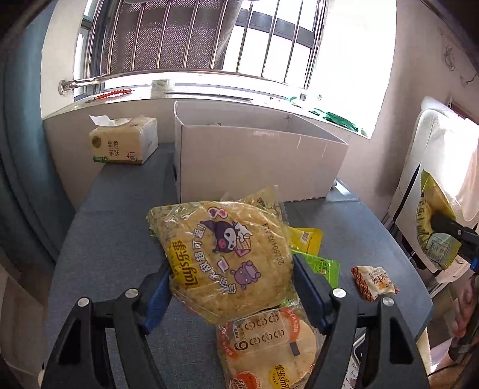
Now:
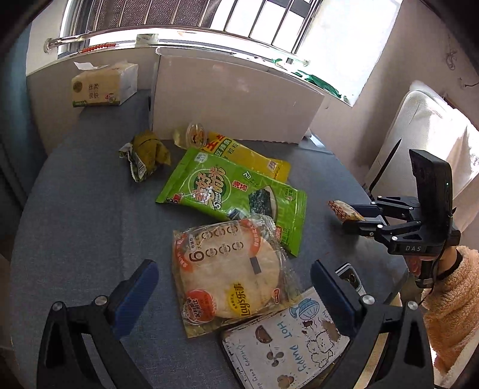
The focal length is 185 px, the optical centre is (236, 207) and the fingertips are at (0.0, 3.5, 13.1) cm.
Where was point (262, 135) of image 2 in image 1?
[291, 195]
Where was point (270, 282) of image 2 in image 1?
[307, 361]
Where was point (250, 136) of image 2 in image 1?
[279, 198]
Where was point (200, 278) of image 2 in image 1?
[245, 364]
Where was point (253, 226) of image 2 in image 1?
[293, 313]
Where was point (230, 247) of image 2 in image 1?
[272, 335]
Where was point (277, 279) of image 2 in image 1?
[314, 357]
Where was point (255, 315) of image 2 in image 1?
[292, 387]
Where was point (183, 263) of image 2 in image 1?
[229, 351]
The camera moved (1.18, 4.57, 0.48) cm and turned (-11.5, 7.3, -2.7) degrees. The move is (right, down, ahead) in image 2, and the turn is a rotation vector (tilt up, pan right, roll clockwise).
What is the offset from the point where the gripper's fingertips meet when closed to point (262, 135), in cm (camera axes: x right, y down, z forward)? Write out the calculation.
Match in image 1: (291, 195)
Lens distortion: too large to triangulate
Depth by eye ≈ 29.5 cm
Right of the camera ≈ 4.5 cm
Down from the camera ≈ -12.3 cm
Offset = (right, down, depth) - fingertips = (4.5, -12.3, 29.5) - (0.0, 3.5, 13.1) = (4.5, -15.8, 16.4) cm
Between the fingers? no
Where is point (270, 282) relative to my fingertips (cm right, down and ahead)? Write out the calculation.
Match in image 1: (307, 361)
Lens distortion: too large to triangulate
Depth by eye ≈ 12.1 cm
Right of the camera ≈ 2.5 cm
Down from the camera ≈ 5.3 cm
Offset = (right, down, depth) - fingertips = (2.5, 5.3, 12.1) - (0.0, 3.5, 13.1) = (2.5, 1.8, -1.0) cm
Between the fingers? maybe
